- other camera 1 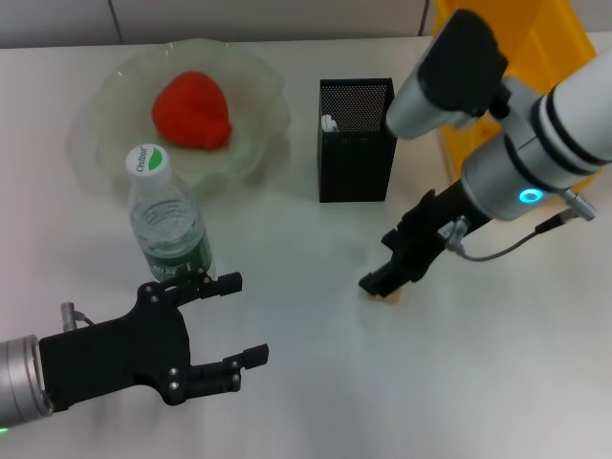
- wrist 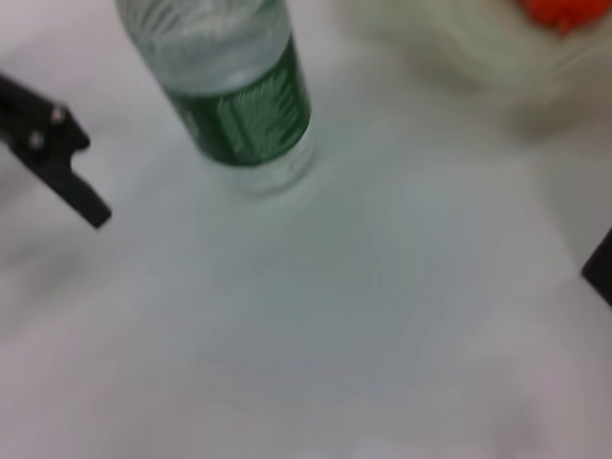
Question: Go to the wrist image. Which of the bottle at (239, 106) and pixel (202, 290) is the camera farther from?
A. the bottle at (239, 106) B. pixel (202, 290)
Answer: B.

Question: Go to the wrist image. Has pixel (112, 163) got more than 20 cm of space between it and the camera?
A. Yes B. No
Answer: A.

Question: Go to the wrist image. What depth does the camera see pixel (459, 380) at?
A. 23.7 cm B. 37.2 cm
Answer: A.

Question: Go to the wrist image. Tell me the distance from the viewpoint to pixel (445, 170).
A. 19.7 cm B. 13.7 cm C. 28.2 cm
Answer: C.

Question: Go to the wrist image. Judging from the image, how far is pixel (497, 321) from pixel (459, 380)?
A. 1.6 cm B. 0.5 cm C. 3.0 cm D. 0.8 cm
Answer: C.

